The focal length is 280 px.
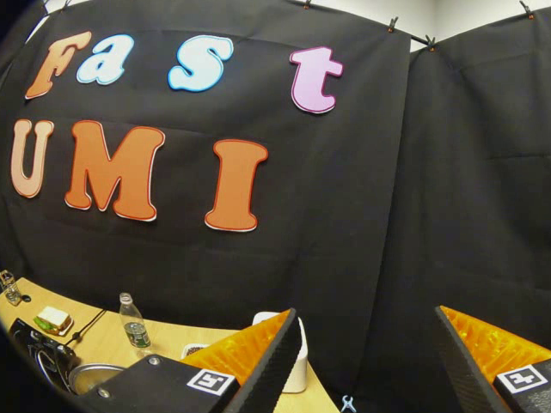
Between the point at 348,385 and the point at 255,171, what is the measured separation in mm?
1088

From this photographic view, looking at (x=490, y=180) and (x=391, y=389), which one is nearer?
(x=490, y=180)

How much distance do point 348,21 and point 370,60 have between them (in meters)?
0.245

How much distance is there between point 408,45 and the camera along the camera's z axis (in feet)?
3.024

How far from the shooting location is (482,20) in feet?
3.865

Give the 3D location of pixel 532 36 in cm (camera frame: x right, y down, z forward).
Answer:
(73.4, -62.4, 40.6)

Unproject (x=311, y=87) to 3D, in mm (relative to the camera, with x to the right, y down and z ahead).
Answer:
(100, -458, 857)

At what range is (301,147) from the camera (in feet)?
2.843

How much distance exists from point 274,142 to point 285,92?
0.660ft

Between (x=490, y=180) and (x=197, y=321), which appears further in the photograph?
(x=197, y=321)

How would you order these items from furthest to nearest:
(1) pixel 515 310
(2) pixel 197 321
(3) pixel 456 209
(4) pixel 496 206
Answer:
(2) pixel 197 321 → (3) pixel 456 209 → (4) pixel 496 206 → (1) pixel 515 310

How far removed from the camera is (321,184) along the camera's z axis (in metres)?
0.879

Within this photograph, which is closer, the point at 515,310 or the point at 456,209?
the point at 515,310

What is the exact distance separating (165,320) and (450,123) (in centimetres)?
125.7

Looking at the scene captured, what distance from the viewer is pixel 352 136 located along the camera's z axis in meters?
0.890

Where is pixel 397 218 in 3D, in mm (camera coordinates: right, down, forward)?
(433, 53, 917)

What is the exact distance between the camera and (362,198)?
2.929 feet

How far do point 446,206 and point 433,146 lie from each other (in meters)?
0.265

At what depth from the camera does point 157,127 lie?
30.77 inches

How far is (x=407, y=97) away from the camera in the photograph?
0.964 metres

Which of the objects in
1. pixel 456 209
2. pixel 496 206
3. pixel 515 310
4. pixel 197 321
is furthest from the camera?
pixel 197 321

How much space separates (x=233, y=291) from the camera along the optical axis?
86.3 centimetres

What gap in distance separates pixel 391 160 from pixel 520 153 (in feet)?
1.533
